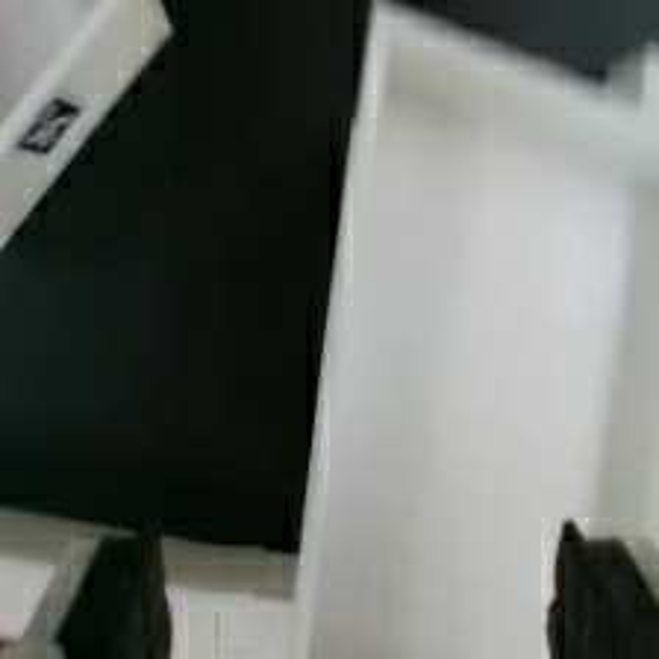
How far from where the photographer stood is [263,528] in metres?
0.235

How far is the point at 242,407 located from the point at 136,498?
5.9 centimetres

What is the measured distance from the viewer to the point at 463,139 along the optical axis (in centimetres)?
13.2

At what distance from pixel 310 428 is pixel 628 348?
14.0cm

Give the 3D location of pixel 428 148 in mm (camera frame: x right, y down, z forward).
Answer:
(27, -28, 132)

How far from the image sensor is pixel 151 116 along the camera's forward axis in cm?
22.5

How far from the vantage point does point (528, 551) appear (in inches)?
5.42

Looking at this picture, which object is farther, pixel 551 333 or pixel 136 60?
pixel 136 60

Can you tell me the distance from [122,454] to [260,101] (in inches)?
4.72

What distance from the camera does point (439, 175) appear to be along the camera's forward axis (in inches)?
5.21

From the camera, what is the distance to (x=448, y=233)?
13.3 cm

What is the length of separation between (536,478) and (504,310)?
30 mm

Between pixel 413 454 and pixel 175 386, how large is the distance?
0.140m

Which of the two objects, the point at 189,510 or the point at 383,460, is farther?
the point at 189,510

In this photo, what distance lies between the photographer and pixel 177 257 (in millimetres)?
228

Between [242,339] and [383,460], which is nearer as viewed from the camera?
[383,460]

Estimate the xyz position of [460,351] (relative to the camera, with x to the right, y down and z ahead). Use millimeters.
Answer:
(37, 4, 135)

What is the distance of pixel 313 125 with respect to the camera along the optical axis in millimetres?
226

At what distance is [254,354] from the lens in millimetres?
231

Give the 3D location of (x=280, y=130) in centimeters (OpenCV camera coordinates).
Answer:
(-2.6, -5.3, 22.6)
